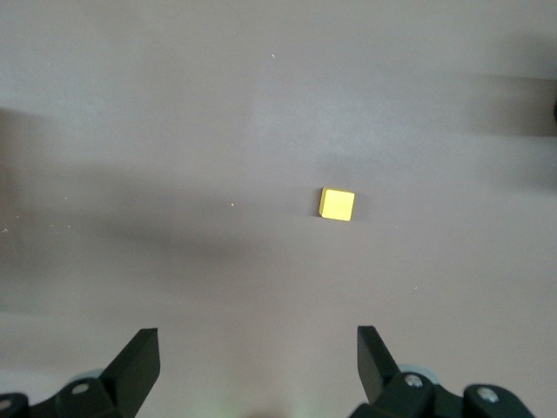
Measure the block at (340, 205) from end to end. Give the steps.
Physical span ≈ 5.6 cm
Endpoints: (320, 202), (352, 207)
Span in the image = √((352 - 320)² + (207 - 202)²) = 32 px
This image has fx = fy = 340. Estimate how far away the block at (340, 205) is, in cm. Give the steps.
Depth = focal length × physical span / span in the image = 340 × 5.6 / 32 = 59.5 cm
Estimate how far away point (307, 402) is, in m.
0.694
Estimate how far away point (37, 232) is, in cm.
63.9
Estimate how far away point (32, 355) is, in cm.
68.0
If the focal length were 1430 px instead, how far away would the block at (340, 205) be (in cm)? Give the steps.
Depth = focal length × physical span / span in the image = 1430 × 5.6 / 32 = 250.2 cm
